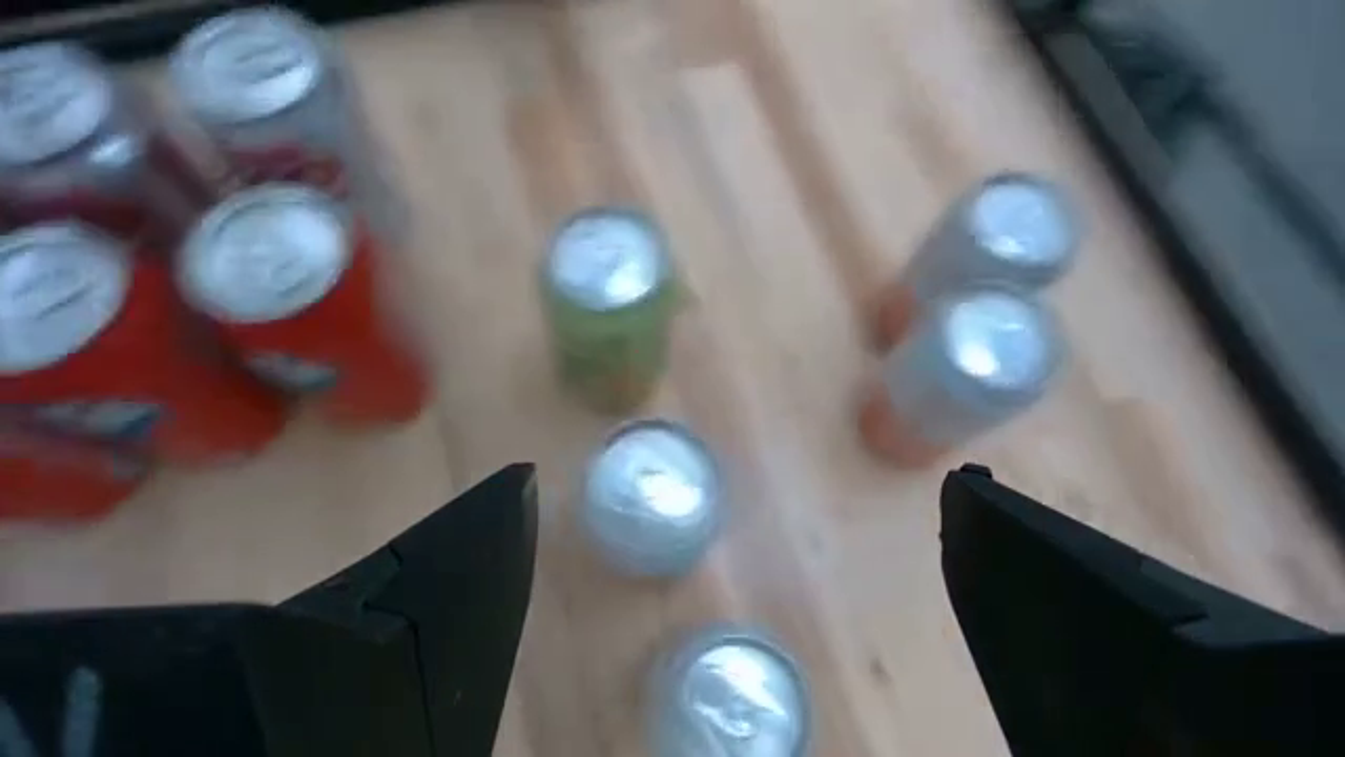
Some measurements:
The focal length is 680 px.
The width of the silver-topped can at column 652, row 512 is 5.6 cm.
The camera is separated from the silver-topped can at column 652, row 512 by 26.5 cm.
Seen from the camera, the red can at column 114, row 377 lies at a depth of 24.1 cm.
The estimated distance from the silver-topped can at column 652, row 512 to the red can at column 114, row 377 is 20.2 cm.
